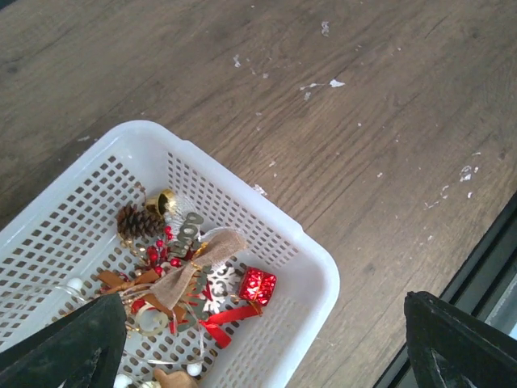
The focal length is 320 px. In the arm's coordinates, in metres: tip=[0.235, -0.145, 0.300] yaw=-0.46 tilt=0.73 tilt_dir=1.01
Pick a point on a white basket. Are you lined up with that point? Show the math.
White basket: at (61, 238)
Going straight down, the gripper lands at: (244, 298)
Gap right in the picture ≈ -0.181 m
Gap up in the picture ≈ 0.057 m
Picture right, in the arm's axes = (cos(yaw), sin(yaw)) = (cos(-0.46), sin(-0.46)) = (0.896, -0.444)
Picture up, in the arm's axes = (-sin(yaw), cos(yaw)) = (0.444, 0.896)
Move = gap right * picture right + gap up * picture up = -0.181 * (0.896, -0.444) + 0.057 * (0.444, 0.896) = (-0.137, 0.131) m
Target = tip + move = (0.235, -0.145) + (-0.137, 0.131) = (0.098, -0.014) m
Distance to move = sqrt((-0.137)^2 + 0.131^2) = 0.190 m
Lined up (within 0.02 m)? 0.190 >= 0.02, so no
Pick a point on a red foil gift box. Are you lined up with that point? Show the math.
Red foil gift box: at (257, 287)
Going straight down, the gripper lands at: (244, 298)
Gap right in the picture ≈ 0.014 m
Gap up in the picture ≈ 0.010 m
Picture right, in the arm's axes = (cos(yaw), sin(yaw)) = (cos(-0.46), sin(-0.46)) = (0.896, -0.444)
Picture up, in the arm's axes = (-sin(yaw), cos(yaw)) = (0.444, 0.896)
Move = gap right * picture right + gap up * picture up = 0.014 * (0.896, -0.444) + 0.010 * (0.444, 0.896) = (0.017, 0.003) m
Target = tip + move = (0.235, -0.145) + (0.017, 0.003) = (0.252, -0.142) m
Distance to move = sqrt(0.017^2 + 0.003^2) = 0.017 m
Lined up (within 0.02 m)? 0.017 < 0.02, so yes
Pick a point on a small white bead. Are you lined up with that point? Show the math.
Small white bead: at (195, 369)
Going straight down, the gripper lands at: (244, 298)
Gap right in the picture ≈ -0.050 m
Gap up in the picture ≈ -0.072 m
Picture right, in the arm's axes = (cos(yaw), sin(yaw)) = (cos(-0.46), sin(-0.46)) = (0.896, -0.444)
Picture up, in the arm's axes = (-sin(yaw), cos(yaw)) = (0.444, 0.896)
Move = gap right * picture right + gap up * picture up = -0.050 * (0.896, -0.444) + (-0.072) * (0.444, 0.896) = (-0.077, -0.042) m
Target = tip + move = (0.235, -0.145) + (-0.077, -0.042) = (0.158, -0.187) m
Distance to move = sqrt((-0.077)^2 + (-0.042)^2) = 0.088 m
Lined up (within 0.02 m)? 0.088 >= 0.02, so no
